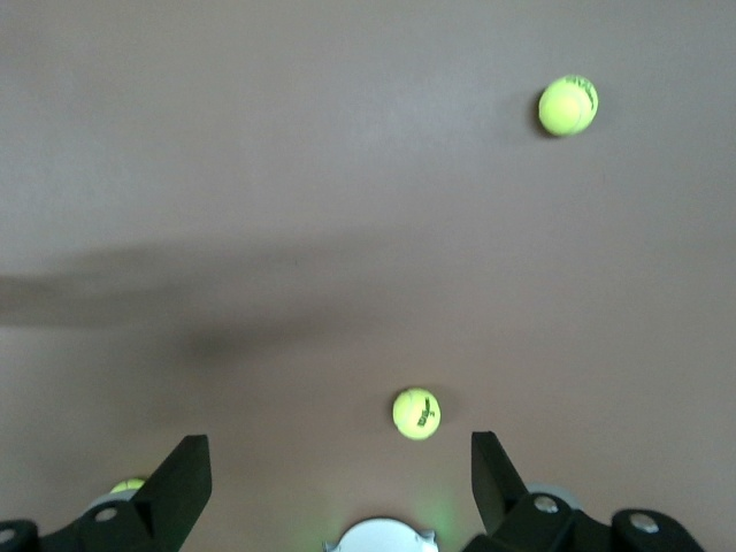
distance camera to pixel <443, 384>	26.2 inches
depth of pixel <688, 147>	22.9 inches
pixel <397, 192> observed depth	23.5 inches
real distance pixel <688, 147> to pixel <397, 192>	15.3 inches
